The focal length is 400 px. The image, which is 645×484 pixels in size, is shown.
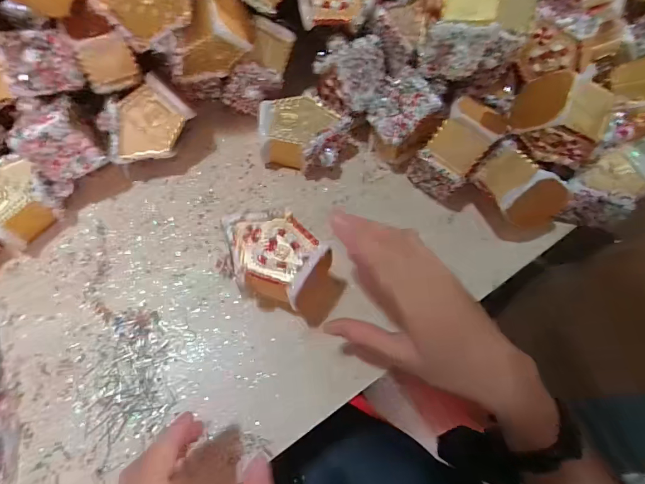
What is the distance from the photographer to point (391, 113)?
356 millimetres

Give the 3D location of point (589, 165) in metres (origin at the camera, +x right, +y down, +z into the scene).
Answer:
(0.221, -0.064, 0.351)

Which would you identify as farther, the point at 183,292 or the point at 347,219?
the point at 183,292

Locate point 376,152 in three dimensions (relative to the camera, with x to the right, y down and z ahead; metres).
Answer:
(0.054, -0.090, 0.409)

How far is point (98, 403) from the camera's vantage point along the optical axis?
300 mm

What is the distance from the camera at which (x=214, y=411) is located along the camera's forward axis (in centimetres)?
30.8

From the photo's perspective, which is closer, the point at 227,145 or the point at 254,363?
the point at 254,363

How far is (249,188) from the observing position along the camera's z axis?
380 millimetres

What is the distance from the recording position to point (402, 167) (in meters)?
0.399

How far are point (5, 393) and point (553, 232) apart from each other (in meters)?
0.479

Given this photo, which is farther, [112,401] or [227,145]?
[227,145]

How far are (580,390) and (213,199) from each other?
1.245ft

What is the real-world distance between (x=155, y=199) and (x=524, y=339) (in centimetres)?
40.0

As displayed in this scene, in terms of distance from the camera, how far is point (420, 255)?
0.277 meters

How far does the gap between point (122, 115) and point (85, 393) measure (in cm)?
22.9

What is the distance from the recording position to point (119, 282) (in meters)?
0.335

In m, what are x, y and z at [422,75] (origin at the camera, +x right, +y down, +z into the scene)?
(0.081, -0.136, 0.336)

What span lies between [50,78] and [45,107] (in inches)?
0.91

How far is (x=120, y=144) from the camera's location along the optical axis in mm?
341

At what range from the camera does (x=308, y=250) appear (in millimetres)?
285

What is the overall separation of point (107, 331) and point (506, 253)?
1.154ft
